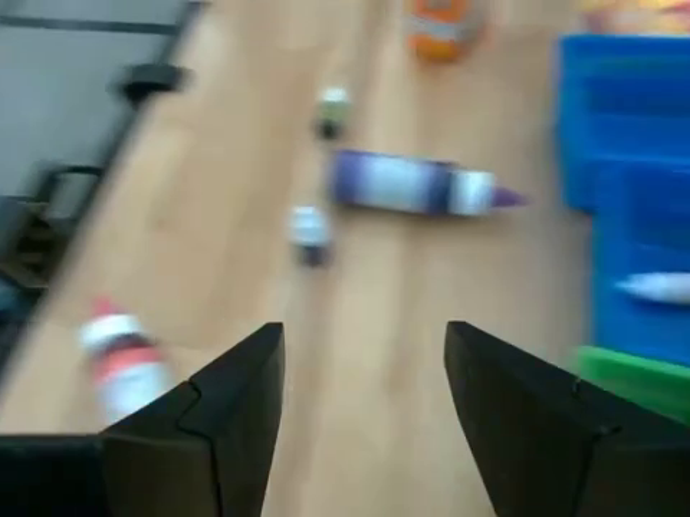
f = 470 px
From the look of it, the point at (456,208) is 11.4 inches from the camera.
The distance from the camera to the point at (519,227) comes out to 11.9 inches.
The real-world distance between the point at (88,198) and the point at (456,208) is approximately 10.1 inches.
